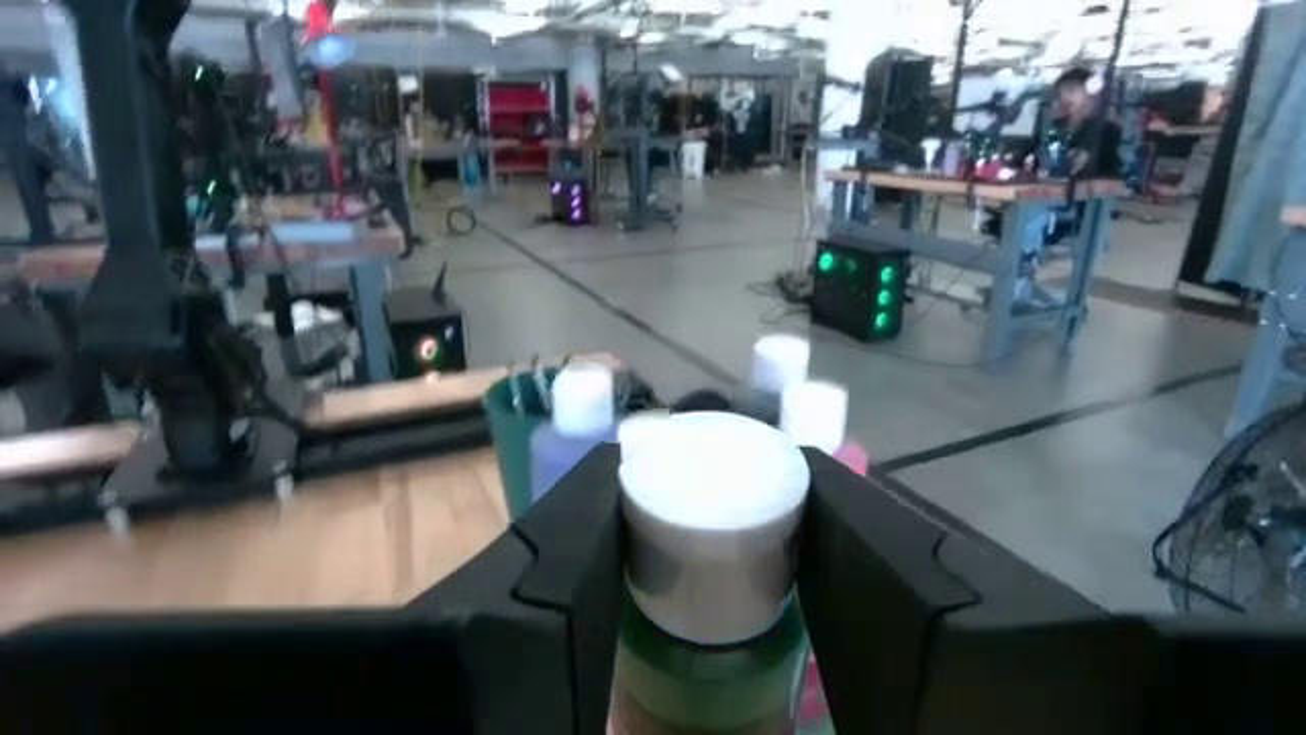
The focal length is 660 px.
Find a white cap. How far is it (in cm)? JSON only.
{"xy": [813, 401], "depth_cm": 27.8}
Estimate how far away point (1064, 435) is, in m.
2.43
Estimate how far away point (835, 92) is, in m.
4.46
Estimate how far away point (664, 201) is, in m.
6.27
